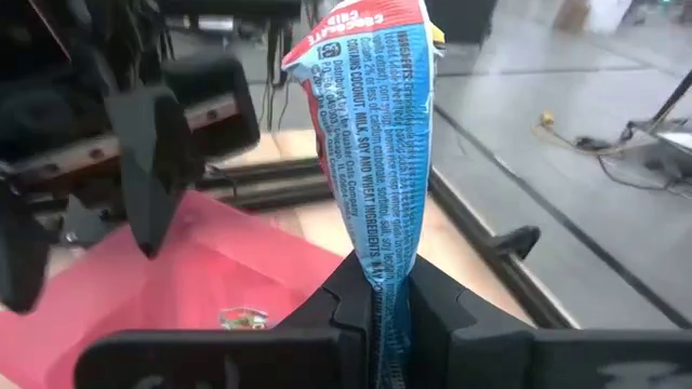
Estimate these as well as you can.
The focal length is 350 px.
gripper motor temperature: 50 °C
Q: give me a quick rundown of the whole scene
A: A gripper holds a snack in a shiny wrapper upright in front of the camera. Behind it there's a work surface with dark metal rails, a red-pink area and black robot hardware on the left. A grey floor with some loose cables is visible on the right.
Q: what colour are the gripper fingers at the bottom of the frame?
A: Black
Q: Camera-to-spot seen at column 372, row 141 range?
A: The camera is 0.081 metres from the spot seen at column 372, row 141.
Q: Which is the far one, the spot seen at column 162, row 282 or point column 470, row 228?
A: Point column 470, row 228 is further away.
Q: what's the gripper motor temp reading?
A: The gripper motor is at 50 °C.
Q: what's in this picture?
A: A black gripper is holding up a wrapped snack bar, with another robot arm and a flat red-pink surface behind it.
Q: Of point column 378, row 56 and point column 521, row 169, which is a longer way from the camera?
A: Point column 521, row 169 is farther.
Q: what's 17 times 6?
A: 17 times 6 is 102.
